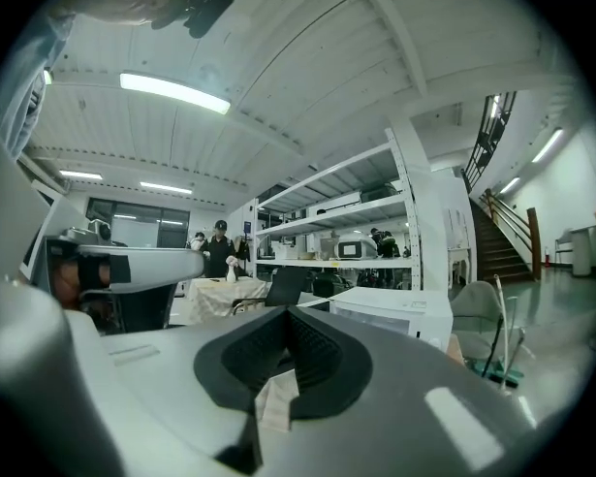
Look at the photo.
Camera-to-point at [235, 164] range? No need to be exact.
approx. 2.6 m
Estimate the camera's range to the point at [269, 118]. No need to be exact.
approx. 1.6 m
What's the camera's distance to the point at [357, 166]? No need to be exact.
approx. 1.2 m
The point at [397, 205] — depth? No need to be exact.
approx. 1.0 m
What's the distance from my viewpoint to the point at [284, 210]? No need to be exact.
approx. 2.4 m
How far back from the lens is the point at [226, 151]? No need to be exact.
approx. 2.2 m
How much distance separates the camera from the point at [400, 157]? No need to be exact.
approx. 0.8 m
